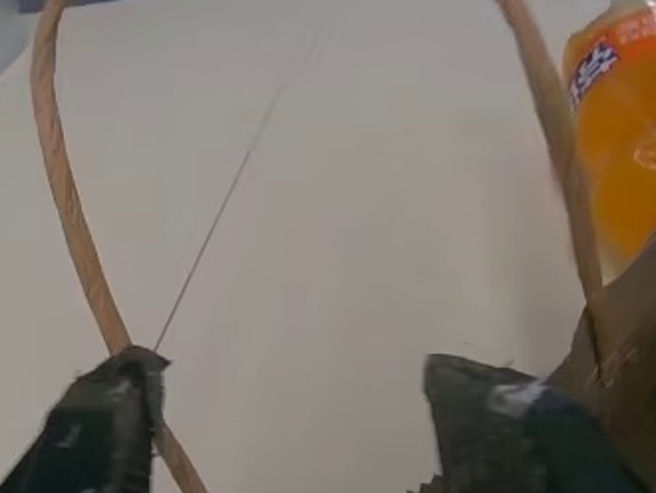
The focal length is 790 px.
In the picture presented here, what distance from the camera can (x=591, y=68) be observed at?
0.991 feet

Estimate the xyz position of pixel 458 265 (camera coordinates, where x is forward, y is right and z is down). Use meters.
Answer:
(0.341, 0.054, 0.009)

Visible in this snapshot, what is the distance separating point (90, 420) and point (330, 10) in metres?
0.507

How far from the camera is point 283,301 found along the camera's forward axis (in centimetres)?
34.8

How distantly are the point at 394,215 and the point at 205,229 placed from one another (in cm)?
9.6

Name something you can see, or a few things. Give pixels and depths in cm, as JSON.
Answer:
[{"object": "small bottle", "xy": [647, 120], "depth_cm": 28.2}]

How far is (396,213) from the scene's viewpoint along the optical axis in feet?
1.234

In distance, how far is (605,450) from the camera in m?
0.074

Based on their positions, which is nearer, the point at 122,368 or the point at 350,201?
the point at 122,368

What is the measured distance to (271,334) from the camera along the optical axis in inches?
13.11

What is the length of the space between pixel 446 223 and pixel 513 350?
0.264 ft

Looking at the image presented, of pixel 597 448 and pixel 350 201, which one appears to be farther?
pixel 350 201

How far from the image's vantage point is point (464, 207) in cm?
36.7

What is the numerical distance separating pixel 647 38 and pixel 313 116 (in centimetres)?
20.5

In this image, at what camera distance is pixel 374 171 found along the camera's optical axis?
40.4 cm

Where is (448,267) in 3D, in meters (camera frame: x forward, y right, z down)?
(0.341, 0.050, 0.010)

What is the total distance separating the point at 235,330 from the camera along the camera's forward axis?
33.9cm
